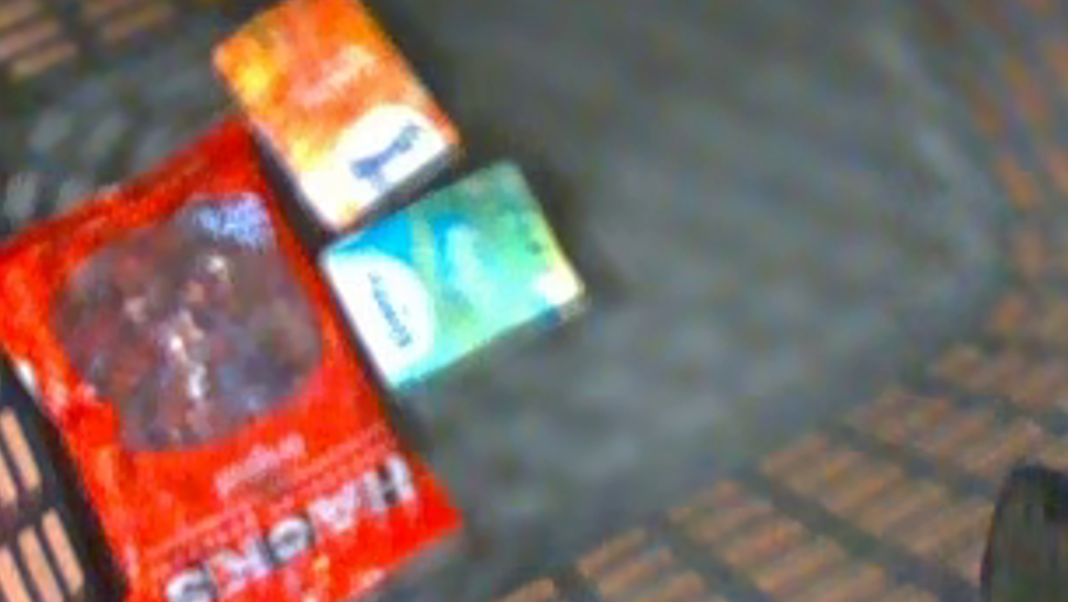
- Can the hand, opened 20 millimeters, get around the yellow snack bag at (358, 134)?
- Nope.
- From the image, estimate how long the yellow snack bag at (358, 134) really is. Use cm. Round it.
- Somewhere around 8 centimeters.
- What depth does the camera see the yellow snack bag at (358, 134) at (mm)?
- It's about 391 millimeters away.
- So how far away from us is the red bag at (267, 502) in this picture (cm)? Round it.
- Close to 37 centimeters.
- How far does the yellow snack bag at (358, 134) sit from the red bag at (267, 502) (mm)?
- Looks like 125 millimeters.
